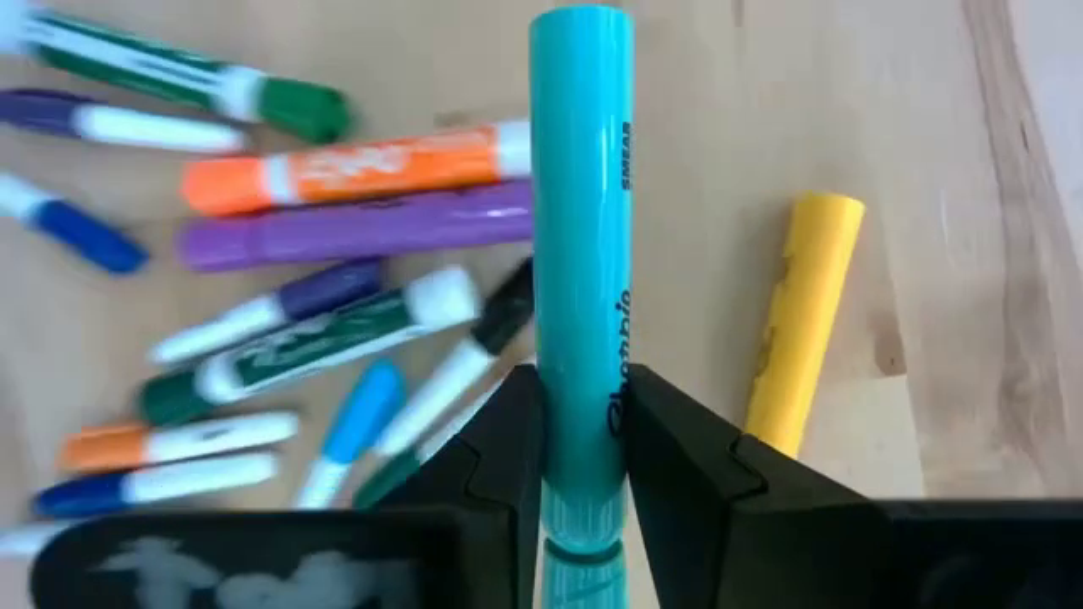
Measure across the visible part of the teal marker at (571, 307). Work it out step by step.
Actual span ~ 1.6 cm
Edges: (535, 307), (628, 307)
Apparent span = 628 - 535 = 93 px
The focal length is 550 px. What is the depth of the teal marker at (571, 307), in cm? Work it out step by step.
Distance from the camera = focal length * actual span / apparent span = 550 * 1.6 / 93 = 9.5 cm
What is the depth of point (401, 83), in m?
0.178
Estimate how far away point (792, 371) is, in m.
0.162
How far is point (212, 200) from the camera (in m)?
0.172
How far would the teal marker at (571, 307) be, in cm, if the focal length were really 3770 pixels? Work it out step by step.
Distance from the camera = focal length * actual span / apparent span = 3770 * 1.6 / 93 = 64.9 cm
